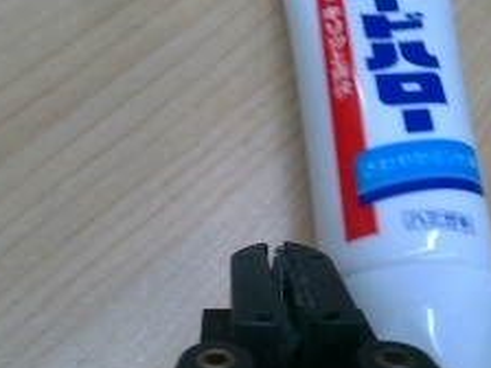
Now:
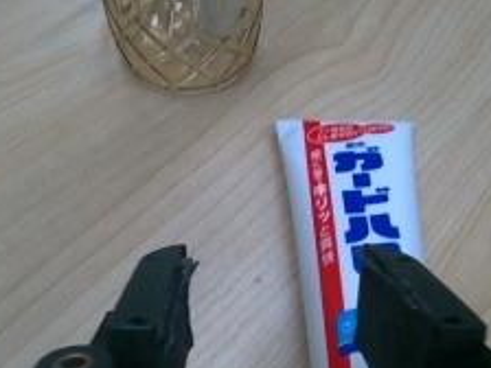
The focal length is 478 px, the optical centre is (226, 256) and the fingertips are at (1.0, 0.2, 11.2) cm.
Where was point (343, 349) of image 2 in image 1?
[364, 197]
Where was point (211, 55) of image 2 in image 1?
out of view
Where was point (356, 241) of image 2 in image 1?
[378, 69]
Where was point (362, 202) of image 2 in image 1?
[388, 27]
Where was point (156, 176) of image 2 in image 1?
[117, 14]
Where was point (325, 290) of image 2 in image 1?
[339, 128]
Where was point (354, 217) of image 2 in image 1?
[377, 44]
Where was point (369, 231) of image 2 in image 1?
[398, 58]
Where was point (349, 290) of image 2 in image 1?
[372, 127]
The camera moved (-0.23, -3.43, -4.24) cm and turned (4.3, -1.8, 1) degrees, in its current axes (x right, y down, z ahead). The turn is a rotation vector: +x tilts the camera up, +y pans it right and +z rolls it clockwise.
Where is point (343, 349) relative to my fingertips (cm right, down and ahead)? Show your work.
In image 1: (364, 197)
Lens distortion: small
Corrected for the turn = (364, 197) rotated by (-4.3, 1.8, -1) degrees = (379, 230)
Parallax in y = 230 − 349 = -119 px
Pixels from centre = 230 − 256 = -26 px
Depth = (focal length × move down − pixels from centre × move ahead) ÷ parallax = (478 × (-3.43) − (-26) × (-4.24)) ÷ (-119) = (-1639.54 − 110.24) ÷ (-119) = -1749.78 ÷ (-119) = 14.7 cm
Right of the camera = (x − centre x) × depth ÷ focal length = (343 − 226) × 14.7 ÷ 478 = 3.6 cm
Down from the camera = (y − centre y) × depth ÷ focal length = (349 − 256) × 14.7 ÷ 478 = 2.9 cm
From the fingertips = (right, down, depth) − fingertips = (3.6, 2.9, 14.7) − (1.0, 0.2, 11.2) = (2.6, 2.7, 3.5) cm
Between the fingers? no
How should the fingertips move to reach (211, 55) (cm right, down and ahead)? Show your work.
In image 1: out of view, so can't triangulate
Depth ≈ 21.3 cm
Right of the camera = (x − centre x) × depth ÷ focal length = (211 − 226) × 21.3 ÷ 478 = -0.7 cm
Down from the camera = (y − centre y) × depth ÷ focal length = (55 − 256) × 21.3 ÷ 478 = -9.0 cm
From the fingertips = (right, down, depth) − fingertips = (-0.7, -9.0, 21.3) − (1.0, 0.2, 11.2) = (-1.7, -9.2, 10.1) cm
Between the fingers? no
